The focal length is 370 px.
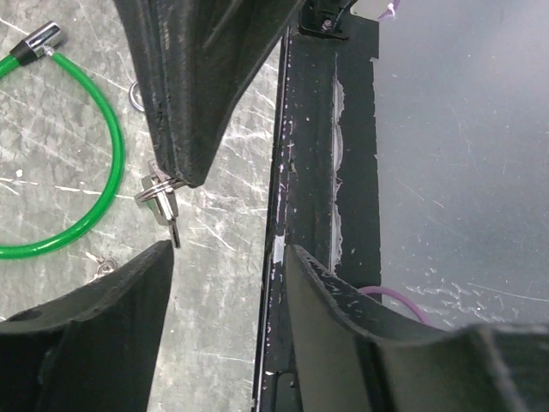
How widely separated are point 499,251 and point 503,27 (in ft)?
1.20

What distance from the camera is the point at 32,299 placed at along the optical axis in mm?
315

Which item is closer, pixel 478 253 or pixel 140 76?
pixel 140 76

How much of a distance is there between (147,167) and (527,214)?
461 millimetres

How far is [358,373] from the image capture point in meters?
0.06

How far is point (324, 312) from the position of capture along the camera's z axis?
0.09 m

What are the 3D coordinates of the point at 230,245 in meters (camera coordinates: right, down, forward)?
(-0.046, 0.041, 0.378)

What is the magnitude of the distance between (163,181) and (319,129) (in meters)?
0.36

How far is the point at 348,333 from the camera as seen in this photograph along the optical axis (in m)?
0.07

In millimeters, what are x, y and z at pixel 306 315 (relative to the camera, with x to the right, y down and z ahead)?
(9, 31, 107)

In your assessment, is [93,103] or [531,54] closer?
[93,103]

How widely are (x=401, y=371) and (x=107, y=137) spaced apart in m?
0.40

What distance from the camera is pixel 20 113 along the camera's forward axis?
1.205 feet

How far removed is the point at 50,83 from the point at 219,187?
0.22 metres

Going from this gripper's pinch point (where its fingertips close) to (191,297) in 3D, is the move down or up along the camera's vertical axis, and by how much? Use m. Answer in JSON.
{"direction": "down", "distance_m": 0.070}

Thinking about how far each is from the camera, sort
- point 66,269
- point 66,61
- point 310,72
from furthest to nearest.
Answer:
point 310,72 → point 66,61 → point 66,269

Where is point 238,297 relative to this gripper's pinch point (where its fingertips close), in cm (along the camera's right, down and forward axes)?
(-1.8, 7.2, 21.5)

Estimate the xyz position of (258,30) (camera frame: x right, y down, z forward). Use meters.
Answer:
(-0.005, -0.055, 0.116)

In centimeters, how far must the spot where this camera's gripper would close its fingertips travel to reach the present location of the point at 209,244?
23.1

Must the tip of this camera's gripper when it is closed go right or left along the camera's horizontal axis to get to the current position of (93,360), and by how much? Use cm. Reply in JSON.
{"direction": "left", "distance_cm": 1.9}

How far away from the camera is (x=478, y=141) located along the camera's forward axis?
0.50m

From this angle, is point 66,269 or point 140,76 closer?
point 140,76

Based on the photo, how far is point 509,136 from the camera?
51.8cm

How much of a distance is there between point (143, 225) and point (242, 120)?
6.50 inches

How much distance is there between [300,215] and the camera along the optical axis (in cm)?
40.7

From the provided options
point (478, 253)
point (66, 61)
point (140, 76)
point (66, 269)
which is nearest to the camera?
point (140, 76)

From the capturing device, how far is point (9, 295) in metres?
0.31
